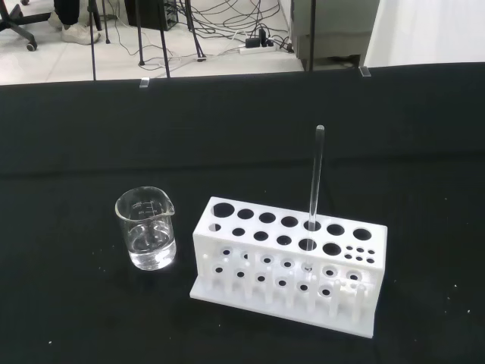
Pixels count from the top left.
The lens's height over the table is 50 centimeters.
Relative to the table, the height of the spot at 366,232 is 8 centimeters.
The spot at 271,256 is 6 centimeters above the table.
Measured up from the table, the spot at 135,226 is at 9 centimeters.
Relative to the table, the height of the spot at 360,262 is 9 centimeters.
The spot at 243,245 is 8 centimeters above the table.
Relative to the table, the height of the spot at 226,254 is 5 centimeters.
